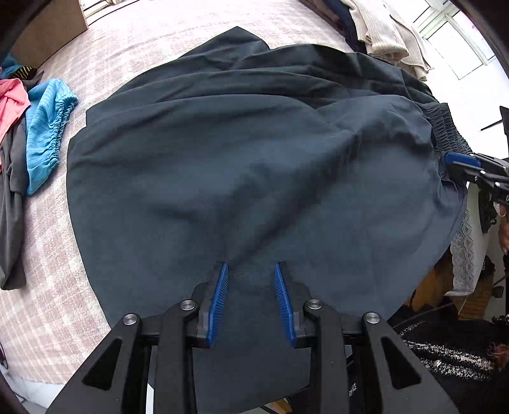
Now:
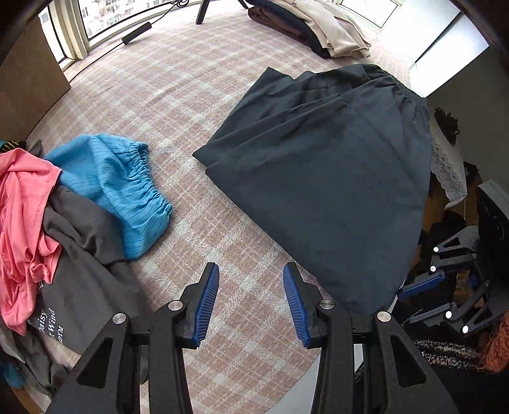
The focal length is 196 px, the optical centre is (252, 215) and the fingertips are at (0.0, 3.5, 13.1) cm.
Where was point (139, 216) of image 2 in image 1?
[32, 161]
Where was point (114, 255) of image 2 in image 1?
[15, 186]
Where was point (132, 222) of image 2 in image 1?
[27, 165]
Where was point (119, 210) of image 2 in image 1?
[26, 152]
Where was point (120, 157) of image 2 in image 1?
[55, 105]
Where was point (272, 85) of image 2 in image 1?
[229, 47]
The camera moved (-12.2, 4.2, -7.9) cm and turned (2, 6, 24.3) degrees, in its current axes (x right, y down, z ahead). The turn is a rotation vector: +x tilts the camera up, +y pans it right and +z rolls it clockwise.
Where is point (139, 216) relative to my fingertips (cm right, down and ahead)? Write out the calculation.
Match in image 1: (32, 161)
Lens distortion: too large to triangulate
Estimated depth ≈ 14.1 cm
Right of the camera ≈ -9.3 cm
Down from the camera ≈ 0.1 cm
Offset = (right, down, depth) − fingertips = (-9.3, 0.1, 14.1) − (0.0, 3.5, 13.1) = (-9.3, -3.4, 1.0) cm
Is that point where the fingertips would close? no
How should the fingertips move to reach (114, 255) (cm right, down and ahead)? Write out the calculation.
Match in image 1: (15, 186)
Lens distortion: too large to triangulate
Estimated depth ≈ 12.8 cm
Right of the camera ≈ -11.3 cm
Down from the camera ≈ 3.3 cm
Offset = (right, down, depth) − fingertips = (-11.3, 3.3, 12.8) − (0.0, 3.5, 13.1) = (-11.3, -0.2, -0.3) cm
Is that point where the fingertips would close? no
